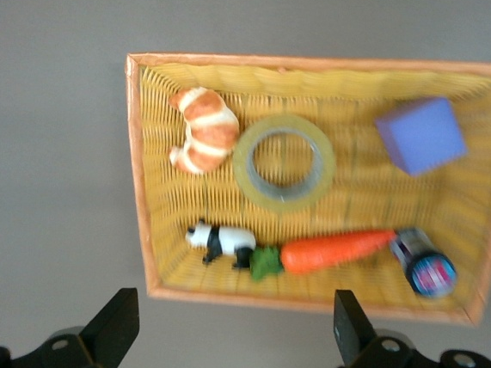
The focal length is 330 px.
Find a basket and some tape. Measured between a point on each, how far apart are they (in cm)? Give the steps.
Basket: at (457, 201), depth ≈ 38.7 cm
Tape: at (278, 199), depth ≈ 38.3 cm
Gap in the image plane ≈ 21.1 cm
Depth gap = 38.7 - 38.3 = 0.4 cm
Total distance = sqrt(gap in the image plane^2 + depth gap^2) = sqrt(21.1^2 + 0.4^2) = 21.1 cm
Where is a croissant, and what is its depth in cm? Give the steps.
Position in the image: (211, 123)
Opposite edges: (203, 88), (204, 172)
Span in pixels = sqrt((204 - 203)^2 + (172 - 88)^2) = 84 px
Actual span ≈ 9.4 cm
Distance from the camera = focal length * actual span / span in pixels = 330 * 9.4 / 84 = 36.9 cm
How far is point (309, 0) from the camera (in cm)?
36.9
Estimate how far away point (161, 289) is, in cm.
41.0
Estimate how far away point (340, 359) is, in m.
0.49
